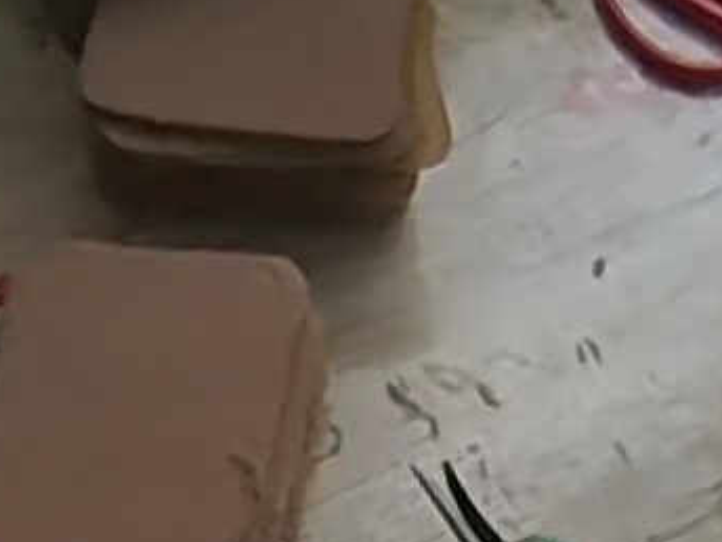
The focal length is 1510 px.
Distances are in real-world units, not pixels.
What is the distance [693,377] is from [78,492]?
241 millimetres

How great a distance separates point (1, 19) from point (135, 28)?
0.12 meters

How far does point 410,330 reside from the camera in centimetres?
58.0

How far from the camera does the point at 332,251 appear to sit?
0.61 meters

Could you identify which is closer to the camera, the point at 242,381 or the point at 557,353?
the point at 242,381

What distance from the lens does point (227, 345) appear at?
0.48 meters

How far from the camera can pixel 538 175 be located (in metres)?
0.64

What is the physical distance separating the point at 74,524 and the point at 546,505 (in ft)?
0.57

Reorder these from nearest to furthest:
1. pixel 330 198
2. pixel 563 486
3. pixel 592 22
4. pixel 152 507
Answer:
pixel 152 507 < pixel 563 486 < pixel 330 198 < pixel 592 22

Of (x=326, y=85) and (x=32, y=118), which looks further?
(x=32, y=118)

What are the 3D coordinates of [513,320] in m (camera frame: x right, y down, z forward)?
(0.059, 0.019, 0.585)

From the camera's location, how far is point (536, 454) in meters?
0.55

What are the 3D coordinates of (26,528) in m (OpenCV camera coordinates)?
(-0.099, 0.076, 0.450)

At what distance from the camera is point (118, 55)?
0.58 metres

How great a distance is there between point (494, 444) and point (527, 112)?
175mm

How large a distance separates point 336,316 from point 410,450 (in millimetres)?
67

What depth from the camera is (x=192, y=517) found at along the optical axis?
449 millimetres

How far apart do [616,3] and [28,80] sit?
0.27m

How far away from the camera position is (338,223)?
611 millimetres

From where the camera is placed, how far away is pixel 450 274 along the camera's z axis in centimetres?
60.1

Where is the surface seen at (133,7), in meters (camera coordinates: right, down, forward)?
(-0.090, -0.104, 0.598)

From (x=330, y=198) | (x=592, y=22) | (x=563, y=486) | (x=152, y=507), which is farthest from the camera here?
(x=592, y=22)

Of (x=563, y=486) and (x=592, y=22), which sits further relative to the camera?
(x=592, y=22)
